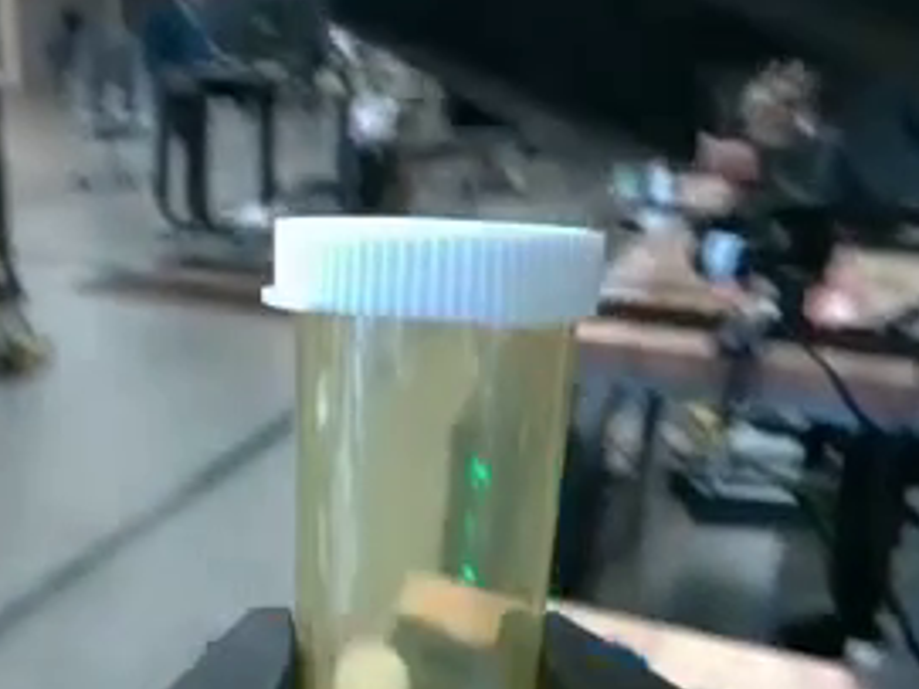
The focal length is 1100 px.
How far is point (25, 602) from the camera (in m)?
2.619
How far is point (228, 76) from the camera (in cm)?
565.9
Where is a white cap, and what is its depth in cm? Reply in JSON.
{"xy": [469, 273], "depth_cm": 8.1}
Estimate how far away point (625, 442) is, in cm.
266.1
